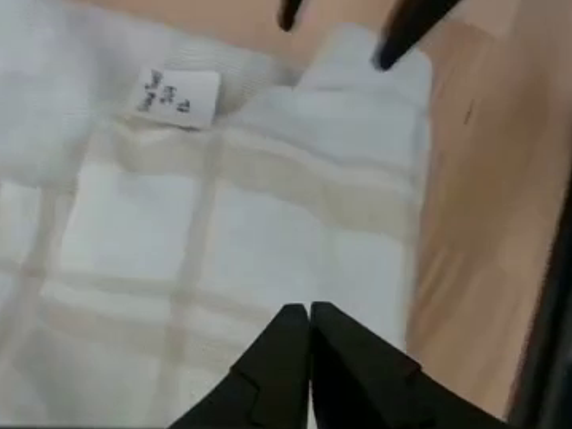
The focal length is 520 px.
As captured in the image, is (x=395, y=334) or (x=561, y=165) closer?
(x=395, y=334)

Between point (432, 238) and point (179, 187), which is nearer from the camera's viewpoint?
point (179, 187)

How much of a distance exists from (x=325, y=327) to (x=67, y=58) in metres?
0.21

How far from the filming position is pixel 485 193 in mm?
254

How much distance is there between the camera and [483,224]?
0.25 m

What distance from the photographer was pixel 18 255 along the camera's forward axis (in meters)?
0.20

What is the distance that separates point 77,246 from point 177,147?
0.165ft

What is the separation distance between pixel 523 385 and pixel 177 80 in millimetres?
201

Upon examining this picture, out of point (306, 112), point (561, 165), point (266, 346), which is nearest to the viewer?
point (266, 346)

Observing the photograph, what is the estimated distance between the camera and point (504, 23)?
12.08 inches

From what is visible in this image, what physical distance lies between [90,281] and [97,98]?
0.341 ft

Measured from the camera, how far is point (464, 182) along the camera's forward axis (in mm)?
255

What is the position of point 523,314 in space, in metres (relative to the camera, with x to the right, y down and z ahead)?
(0.103, 0.044, 0.231)

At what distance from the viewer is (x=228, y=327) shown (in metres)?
0.16

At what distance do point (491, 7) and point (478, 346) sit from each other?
0.20m

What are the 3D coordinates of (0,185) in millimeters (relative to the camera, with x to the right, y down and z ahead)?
(-121, -12, 210)

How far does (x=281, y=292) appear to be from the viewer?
166 mm

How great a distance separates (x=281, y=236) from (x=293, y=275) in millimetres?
14

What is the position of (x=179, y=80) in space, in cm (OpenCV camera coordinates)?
(-5.0, -6.2, 24.0)

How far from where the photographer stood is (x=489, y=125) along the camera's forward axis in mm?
273

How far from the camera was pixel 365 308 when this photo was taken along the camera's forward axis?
175 millimetres

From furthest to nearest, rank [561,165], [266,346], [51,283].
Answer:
[561,165] → [51,283] → [266,346]

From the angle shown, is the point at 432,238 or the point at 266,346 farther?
the point at 432,238
